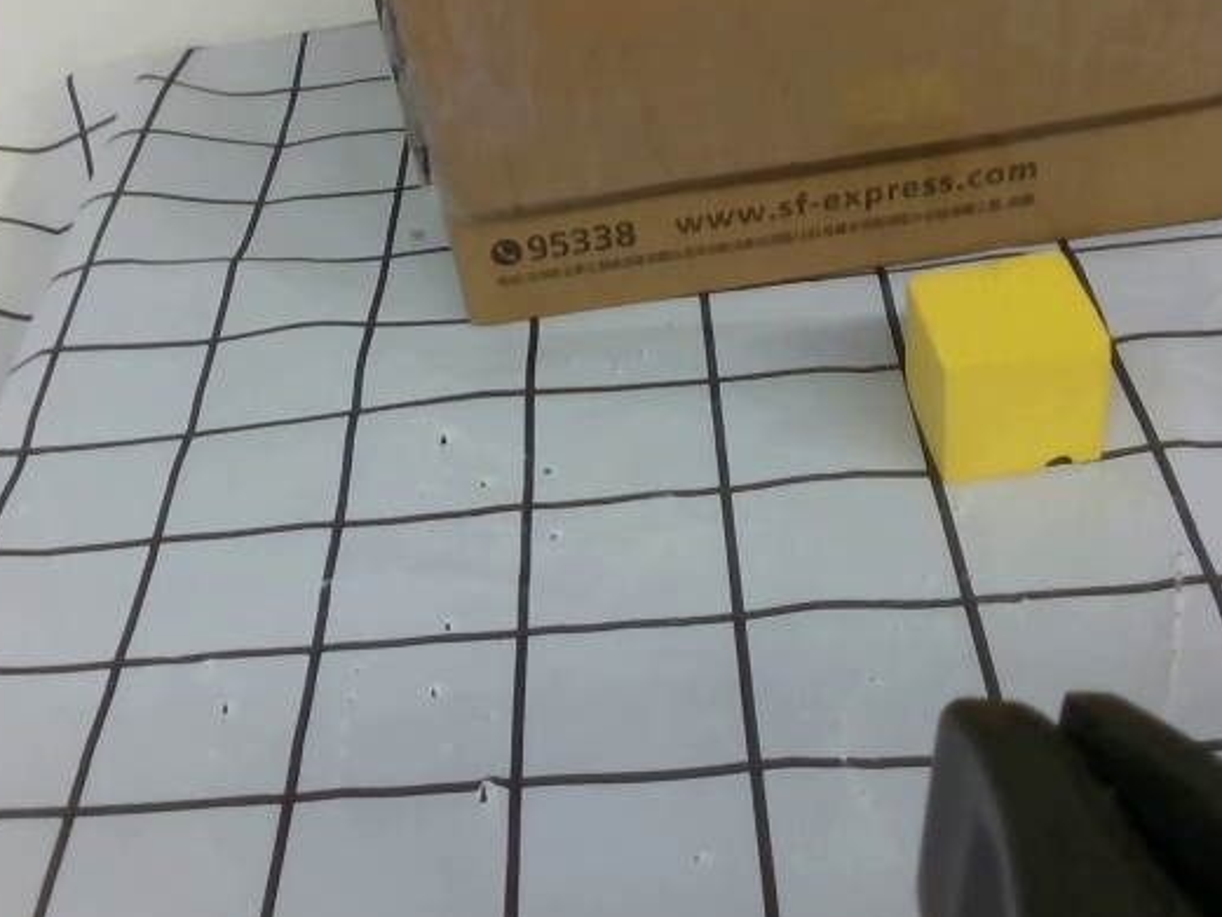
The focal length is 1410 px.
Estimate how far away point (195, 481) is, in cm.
37.3
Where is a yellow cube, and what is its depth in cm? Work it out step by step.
Position in the image: (1005, 362)
Edge pixels: (991, 261), (1028, 471)
Size in the image = sqrt((1028 - 991)^2 + (471 - 261)^2) = 213 px
Physical size ≈ 4.9 cm
Depth = focal length * physical size / size in the image = 1410 * 4.9 / 213 = 32.4 cm
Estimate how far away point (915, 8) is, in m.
0.336
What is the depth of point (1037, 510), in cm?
31.4
